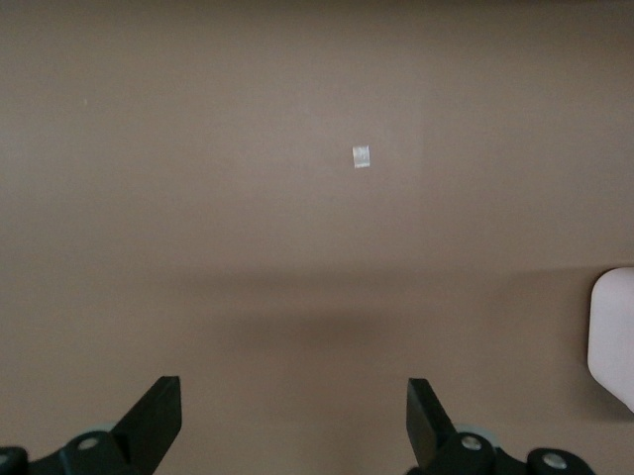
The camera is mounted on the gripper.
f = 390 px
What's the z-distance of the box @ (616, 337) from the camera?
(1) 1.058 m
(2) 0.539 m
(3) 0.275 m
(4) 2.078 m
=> 2
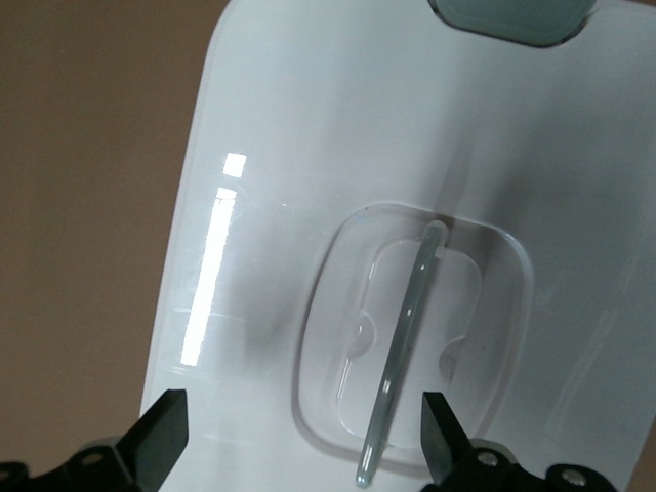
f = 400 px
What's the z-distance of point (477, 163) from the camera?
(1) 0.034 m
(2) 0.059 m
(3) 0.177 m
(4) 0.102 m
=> 3
